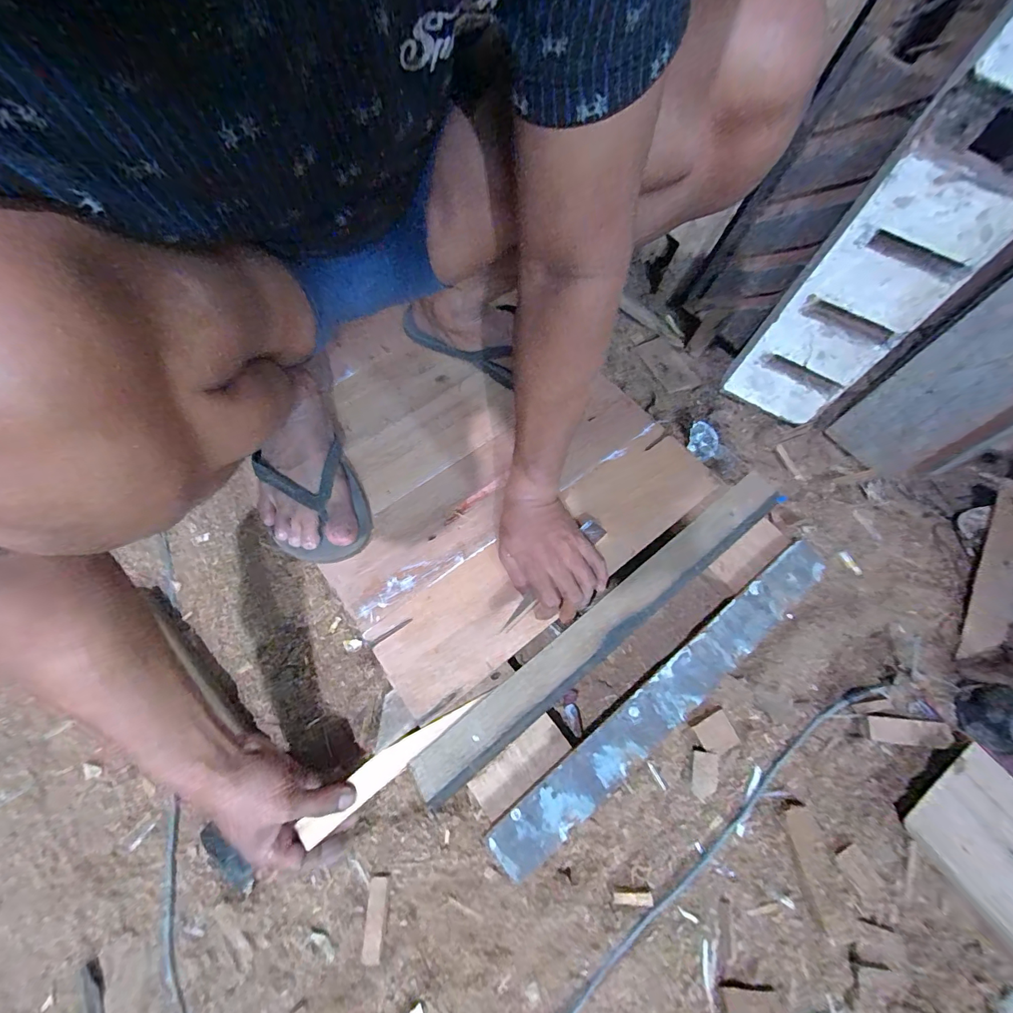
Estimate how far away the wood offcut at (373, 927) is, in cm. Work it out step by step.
Opposite edges: (380, 875), (370, 967)
Real size ≈ 8.9 cm
Size in pixels = √((380 - 370)² + (967 - 875)²) = 93 px
Focal length ≈ 440 px
Depth = focal length · real size / size in pixels = 440 · 8.9 / 93 = 42.1 cm
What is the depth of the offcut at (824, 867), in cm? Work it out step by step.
Opposite edges: (792, 805), (848, 944)
Real size ≈ 14.4 cm
Size in pixels = √((848 - 792)² + (944 - 805)²) = 150 px
Depth = focal length · real size / size in pixels = 440 · 14.4 / 150 = 42.2 cm
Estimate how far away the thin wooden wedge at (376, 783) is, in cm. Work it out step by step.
Opposite edges: (304, 848), (475, 699)
Real size ≈ 22.6 cm
Size in pixels = √((475 - 304)² + (848 - 699)²) = 227 px
Depth = focal length · real size / size in pixels = 440 · 22.6 / 227 = 43.8 cm
